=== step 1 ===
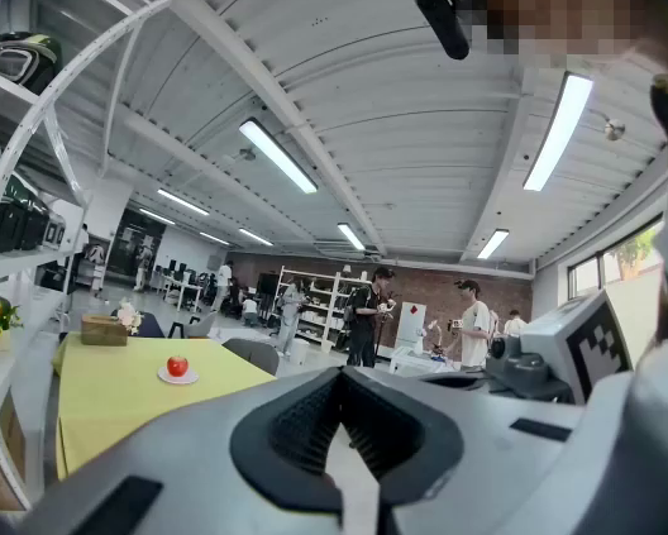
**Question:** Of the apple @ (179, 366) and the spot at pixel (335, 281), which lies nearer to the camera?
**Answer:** the apple @ (179, 366)

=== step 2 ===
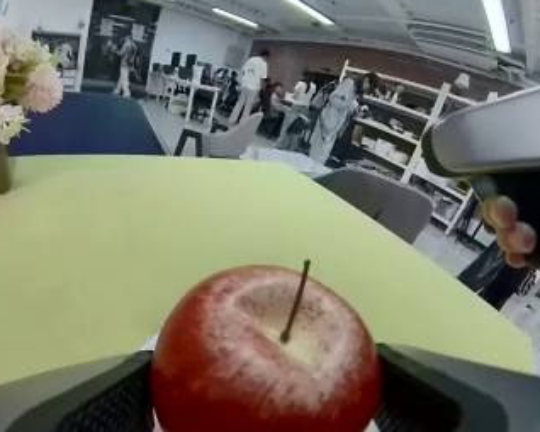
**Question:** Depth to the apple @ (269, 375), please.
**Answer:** 0.05 m

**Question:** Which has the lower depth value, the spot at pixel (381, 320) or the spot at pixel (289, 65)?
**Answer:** the spot at pixel (381, 320)

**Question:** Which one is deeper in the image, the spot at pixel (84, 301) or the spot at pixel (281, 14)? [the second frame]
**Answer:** the spot at pixel (281, 14)

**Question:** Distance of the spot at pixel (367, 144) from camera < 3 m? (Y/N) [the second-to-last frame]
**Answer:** Y

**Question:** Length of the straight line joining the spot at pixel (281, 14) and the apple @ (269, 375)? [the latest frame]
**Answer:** 6.60 m

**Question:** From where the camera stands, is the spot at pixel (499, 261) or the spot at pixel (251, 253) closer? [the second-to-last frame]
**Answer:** the spot at pixel (499, 261)

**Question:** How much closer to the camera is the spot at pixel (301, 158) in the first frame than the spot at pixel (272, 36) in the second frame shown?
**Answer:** 3.33 m

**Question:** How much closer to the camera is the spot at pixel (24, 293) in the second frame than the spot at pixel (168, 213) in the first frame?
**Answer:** 4.34 m

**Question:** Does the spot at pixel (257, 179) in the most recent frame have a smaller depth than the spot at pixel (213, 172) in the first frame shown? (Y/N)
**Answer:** Y

